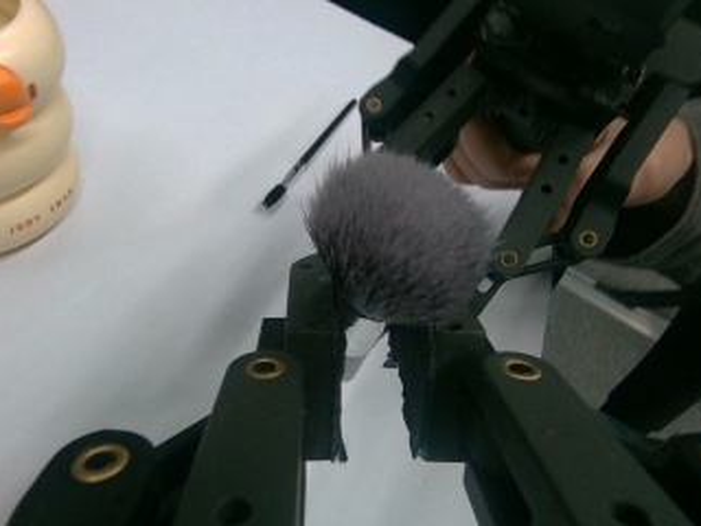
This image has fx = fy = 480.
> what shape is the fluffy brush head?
it's rounded, like a soft puffy dome.
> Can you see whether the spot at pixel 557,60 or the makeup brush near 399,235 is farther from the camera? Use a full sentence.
Of the spot at pixel 557,60 and the makeup brush near 399,235, the camera is farther from the spot at pixel 557,60.
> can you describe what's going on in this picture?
a dark gripper is holding a fluffy grey brush over a white table. a thin dark brush lies on the table, and a cream duck-like container with an orange beak stands at the left. a person's hand is visible at the upper right, behind another dark jointed gripper.
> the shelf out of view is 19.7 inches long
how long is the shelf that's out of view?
19.7 inches
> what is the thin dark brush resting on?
it's lying on the white table.
